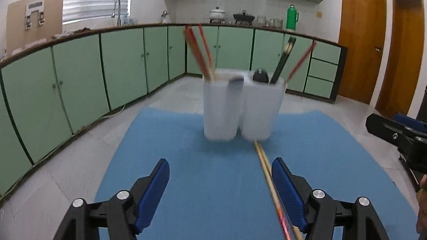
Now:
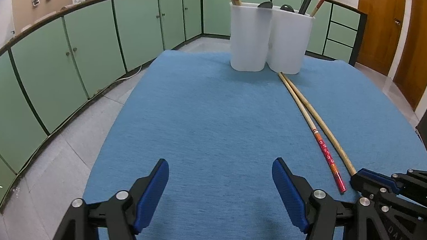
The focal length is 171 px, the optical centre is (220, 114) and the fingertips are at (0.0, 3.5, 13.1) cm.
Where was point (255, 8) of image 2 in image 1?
[225, 85]
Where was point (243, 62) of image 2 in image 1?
[215, 132]
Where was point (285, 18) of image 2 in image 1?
[257, 90]
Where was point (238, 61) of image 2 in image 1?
[210, 130]
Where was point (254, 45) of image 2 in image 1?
[225, 117]
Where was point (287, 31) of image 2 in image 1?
[258, 102]
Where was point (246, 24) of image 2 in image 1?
[216, 99]
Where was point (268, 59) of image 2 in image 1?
[240, 127]
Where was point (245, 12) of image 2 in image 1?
[215, 88]
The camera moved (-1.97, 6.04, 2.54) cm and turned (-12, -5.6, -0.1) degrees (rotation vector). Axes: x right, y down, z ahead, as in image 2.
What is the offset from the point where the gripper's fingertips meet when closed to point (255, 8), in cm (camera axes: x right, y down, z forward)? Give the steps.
In image 1: (225, 85)
Lens distortion: too large to triangulate
Estimated depth: about 22.3 cm
Right of the camera: about 5.4 cm
Down from the camera: about -16.4 cm
From the fingertips = (right, down, depth) - fingertips = (5.4, -16.4, 22.3) - (0.0, 3.5, 13.1) = (5.4, -19.9, 9.2) cm
Would the fingertips close on that exact spot? no
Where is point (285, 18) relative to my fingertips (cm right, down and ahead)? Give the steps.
In image 1: (257, 90)
Lens distortion: too large to triangulate
Estimated depth: about 23.2 cm
Right of the camera: about 10.7 cm
Down from the camera: about -15.8 cm
From the fingertips = (right, down, depth) - fingertips = (10.7, -15.8, 23.2) - (0.0, 3.5, 13.1) = (10.7, -19.3, 10.1) cm
Would the fingertips close on that exact spot? no
